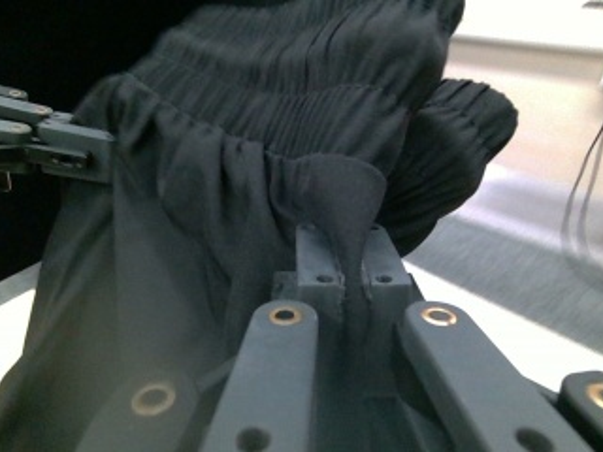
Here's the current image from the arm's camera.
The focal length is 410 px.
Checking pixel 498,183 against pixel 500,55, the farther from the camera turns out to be pixel 498,183.
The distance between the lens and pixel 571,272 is 1.37 meters.
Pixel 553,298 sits 1.28 meters from the camera.
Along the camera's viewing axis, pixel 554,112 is 1.27 meters out.
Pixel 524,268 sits 1.40 meters from the camera.
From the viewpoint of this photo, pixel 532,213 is 1.47 meters away.
